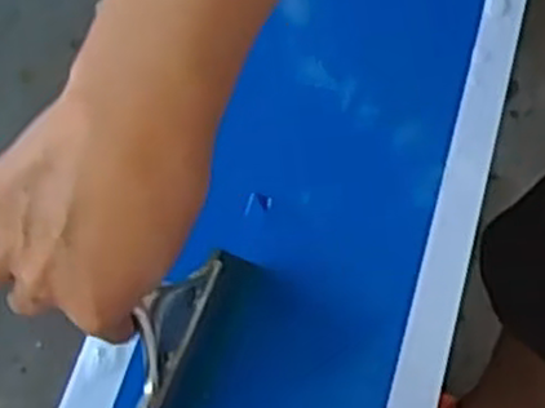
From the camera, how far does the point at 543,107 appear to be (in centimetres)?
146.5

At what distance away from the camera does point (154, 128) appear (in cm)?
32.2

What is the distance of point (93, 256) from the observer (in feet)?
1.162

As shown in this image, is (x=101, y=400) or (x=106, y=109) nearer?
(x=106, y=109)

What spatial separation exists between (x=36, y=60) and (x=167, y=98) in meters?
0.307

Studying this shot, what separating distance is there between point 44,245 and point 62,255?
1.0 cm

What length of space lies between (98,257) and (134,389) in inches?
6.87

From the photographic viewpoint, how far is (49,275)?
365 mm

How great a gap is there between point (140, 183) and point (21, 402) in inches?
9.06

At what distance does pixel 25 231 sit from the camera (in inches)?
14.40

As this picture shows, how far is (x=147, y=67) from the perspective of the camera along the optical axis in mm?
313

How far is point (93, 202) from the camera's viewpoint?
0.342 m

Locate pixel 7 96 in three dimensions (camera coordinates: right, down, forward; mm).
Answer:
(-175, -71, 582)

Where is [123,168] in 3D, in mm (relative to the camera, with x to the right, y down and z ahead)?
(-55, -13, 331)

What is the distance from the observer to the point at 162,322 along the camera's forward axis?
1.539 ft

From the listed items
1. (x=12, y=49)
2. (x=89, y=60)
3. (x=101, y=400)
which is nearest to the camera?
(x=89, y=60)

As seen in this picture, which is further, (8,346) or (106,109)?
(8,346)

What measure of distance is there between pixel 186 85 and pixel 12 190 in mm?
98

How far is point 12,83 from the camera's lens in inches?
23.01

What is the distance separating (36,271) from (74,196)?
4.3 centimetres

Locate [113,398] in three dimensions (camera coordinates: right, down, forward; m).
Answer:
(-0.089, 0.108, 0.504)

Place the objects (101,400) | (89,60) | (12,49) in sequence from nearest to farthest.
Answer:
1. (89,60)
2. (101,400)
3. (12,49)

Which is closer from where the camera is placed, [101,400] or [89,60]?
[89,60]
